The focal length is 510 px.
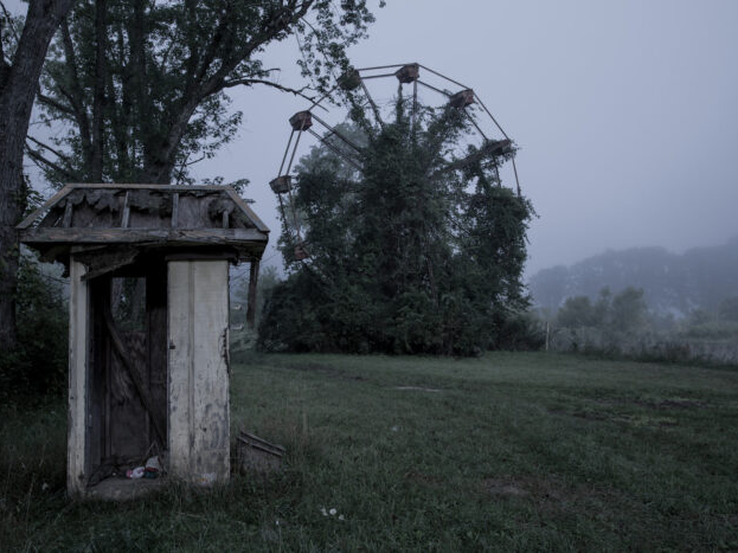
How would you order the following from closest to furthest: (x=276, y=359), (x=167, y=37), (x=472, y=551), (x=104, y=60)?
(x=472, y=551), (x=104, y=60), (x=167, y=37), (x=276, y=359)

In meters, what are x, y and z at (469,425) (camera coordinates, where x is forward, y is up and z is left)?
(7.06, -2.07, -1.40)

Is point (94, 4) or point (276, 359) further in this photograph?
point (276, 359)

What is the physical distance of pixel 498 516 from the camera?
154 inches

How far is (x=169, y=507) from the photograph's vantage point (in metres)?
3.96

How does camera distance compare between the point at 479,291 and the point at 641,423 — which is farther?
the point at 479,291

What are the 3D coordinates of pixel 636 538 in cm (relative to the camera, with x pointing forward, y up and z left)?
(369, -189, -194)

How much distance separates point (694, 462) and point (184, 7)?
557 inches

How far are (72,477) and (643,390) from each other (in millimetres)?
10217

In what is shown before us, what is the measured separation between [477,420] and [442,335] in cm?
1241

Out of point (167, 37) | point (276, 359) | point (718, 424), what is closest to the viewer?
point (718, 424)

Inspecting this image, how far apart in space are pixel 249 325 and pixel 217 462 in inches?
46.3

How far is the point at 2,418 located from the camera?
6672 millimetres

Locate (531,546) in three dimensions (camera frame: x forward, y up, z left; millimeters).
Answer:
(3503, -1859, -1117)

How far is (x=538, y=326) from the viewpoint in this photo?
24.7 metres

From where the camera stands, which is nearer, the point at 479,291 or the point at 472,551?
the point at 472,551

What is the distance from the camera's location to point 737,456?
562 centimetres

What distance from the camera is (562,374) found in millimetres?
13244

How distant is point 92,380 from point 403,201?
17.7m

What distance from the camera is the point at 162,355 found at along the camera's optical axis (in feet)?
17.3

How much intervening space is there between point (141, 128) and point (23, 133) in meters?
6.04

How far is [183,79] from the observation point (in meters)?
13.4

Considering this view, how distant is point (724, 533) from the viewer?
12.3 ft
